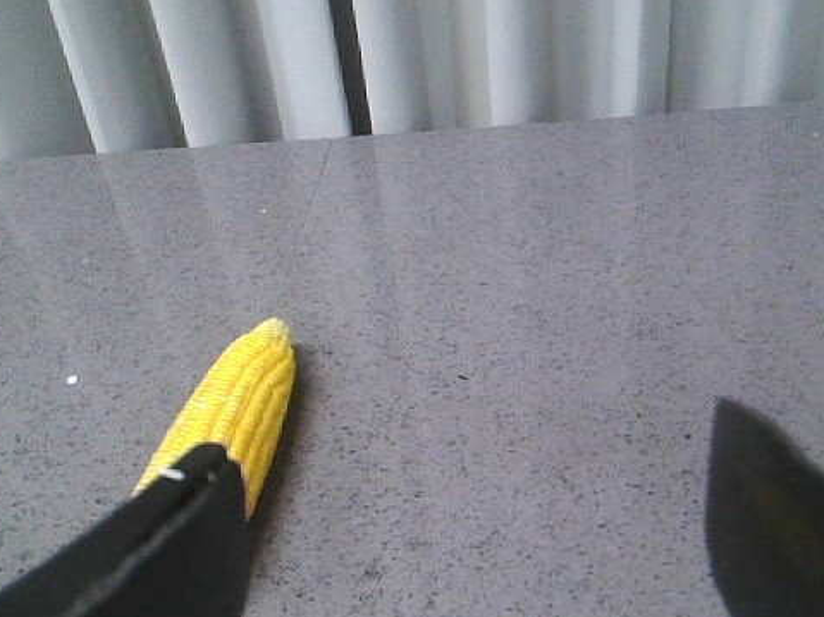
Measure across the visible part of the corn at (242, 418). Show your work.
Real span ≈ 4.8 cm
Opposite edges: (187, 398), (281, 433)
Span in the image = √((281 - 187)² + (433 - 398)²) = 100 px
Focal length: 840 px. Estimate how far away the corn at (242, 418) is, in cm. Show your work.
Distance from the camera = focal length · real span / span in the image = 840 · 4.8 / 100 = 40.3 cm
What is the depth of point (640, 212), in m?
0.626
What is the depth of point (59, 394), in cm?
48.9
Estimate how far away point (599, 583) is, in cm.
35.6
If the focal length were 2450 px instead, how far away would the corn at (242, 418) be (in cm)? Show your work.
Distance from the camera = focal length · real span / span in the image = 2450 · 4.8 / 100 = 117.6 cm
